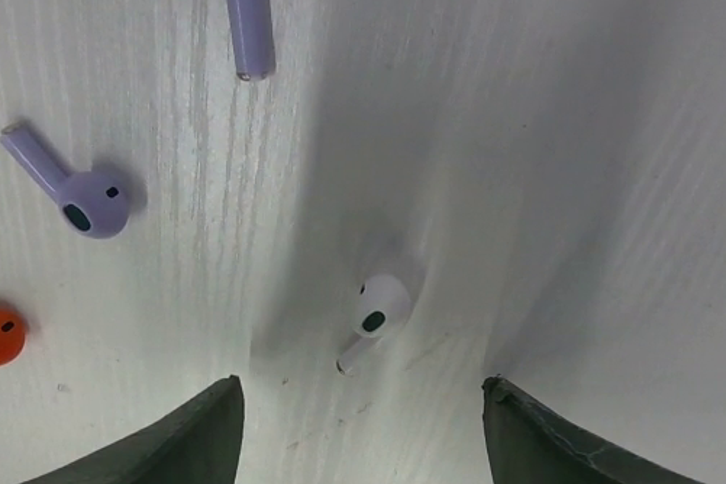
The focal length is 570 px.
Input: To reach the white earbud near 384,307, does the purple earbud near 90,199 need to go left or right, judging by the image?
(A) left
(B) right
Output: B
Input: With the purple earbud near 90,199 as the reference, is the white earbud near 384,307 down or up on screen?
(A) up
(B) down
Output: B
